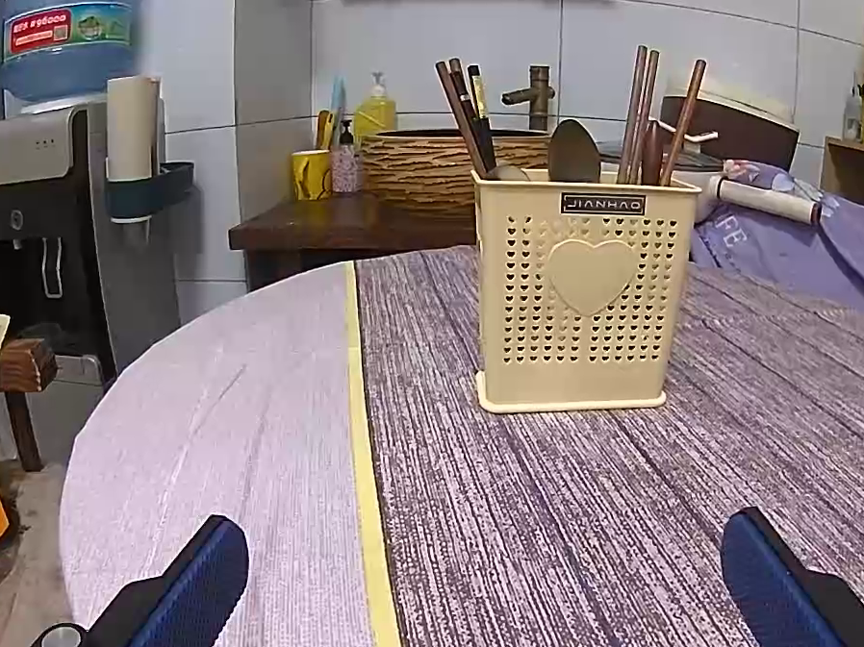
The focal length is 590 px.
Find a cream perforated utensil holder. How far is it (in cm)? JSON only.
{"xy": [580, 261], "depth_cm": 35.7}
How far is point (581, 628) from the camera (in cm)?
22.6
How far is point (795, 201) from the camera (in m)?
0.827
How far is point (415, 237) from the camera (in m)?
0.950
